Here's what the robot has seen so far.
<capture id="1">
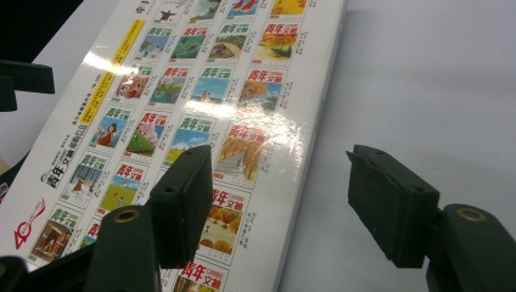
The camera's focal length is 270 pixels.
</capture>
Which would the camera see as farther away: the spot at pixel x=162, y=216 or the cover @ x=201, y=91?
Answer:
The cover @ x=201, y=91.
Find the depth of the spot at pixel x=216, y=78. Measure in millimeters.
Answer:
178 mm.
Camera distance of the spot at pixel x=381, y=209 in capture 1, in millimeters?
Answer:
71 mm.
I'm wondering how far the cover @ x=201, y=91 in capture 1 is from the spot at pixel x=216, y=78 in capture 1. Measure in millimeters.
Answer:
14 mm.
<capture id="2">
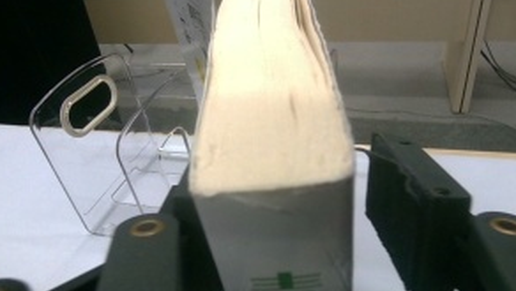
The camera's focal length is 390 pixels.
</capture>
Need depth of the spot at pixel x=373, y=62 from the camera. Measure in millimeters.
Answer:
2133 mm.
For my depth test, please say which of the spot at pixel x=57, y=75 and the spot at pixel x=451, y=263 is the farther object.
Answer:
The spot at pixel x=57, y=75.
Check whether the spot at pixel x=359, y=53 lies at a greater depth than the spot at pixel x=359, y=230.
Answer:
Yes.
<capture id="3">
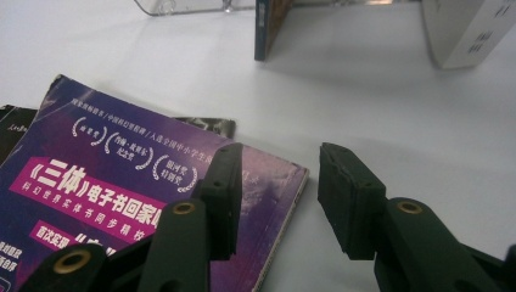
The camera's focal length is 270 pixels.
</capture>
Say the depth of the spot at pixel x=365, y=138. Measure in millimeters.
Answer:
123 mm.
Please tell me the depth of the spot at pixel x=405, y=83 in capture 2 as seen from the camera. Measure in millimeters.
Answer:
1891 mm.
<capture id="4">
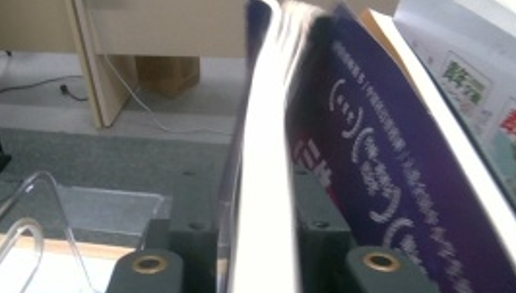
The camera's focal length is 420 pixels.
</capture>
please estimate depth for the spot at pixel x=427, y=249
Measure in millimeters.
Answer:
104 mm.
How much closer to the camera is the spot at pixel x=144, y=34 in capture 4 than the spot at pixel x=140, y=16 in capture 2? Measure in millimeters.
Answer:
274 mm.
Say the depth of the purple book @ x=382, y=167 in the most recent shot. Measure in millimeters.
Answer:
134 mm.
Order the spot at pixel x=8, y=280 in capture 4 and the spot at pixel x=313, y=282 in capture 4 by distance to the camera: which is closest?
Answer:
The spot at pixel x=313, y=282 in capture 4.
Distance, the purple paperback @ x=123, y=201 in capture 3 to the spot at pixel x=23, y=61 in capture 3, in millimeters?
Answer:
228 mm.
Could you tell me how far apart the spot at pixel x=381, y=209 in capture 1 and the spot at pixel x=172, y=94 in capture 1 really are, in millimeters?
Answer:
158 mm.
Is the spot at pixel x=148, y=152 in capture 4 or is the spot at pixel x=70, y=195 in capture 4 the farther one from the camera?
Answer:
The spot at pixel x=148, y=152 in capture 4.
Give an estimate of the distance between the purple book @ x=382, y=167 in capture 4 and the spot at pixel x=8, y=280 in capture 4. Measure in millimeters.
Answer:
362 mm.
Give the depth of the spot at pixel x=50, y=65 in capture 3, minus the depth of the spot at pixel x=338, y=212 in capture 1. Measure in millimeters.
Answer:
108 mm.
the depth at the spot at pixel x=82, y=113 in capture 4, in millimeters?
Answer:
1772 mm.
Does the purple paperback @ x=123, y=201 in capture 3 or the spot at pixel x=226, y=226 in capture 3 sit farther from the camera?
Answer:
The purple paperback @ x=123, y=201 in capture 3.
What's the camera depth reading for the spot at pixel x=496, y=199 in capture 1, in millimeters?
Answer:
106 mm.
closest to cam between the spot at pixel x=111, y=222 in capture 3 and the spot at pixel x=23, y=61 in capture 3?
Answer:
The spot at pixel x=111, y=222 in capture 3.
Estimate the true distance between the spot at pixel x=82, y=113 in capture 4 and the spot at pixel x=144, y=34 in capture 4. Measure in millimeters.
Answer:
544 mm.
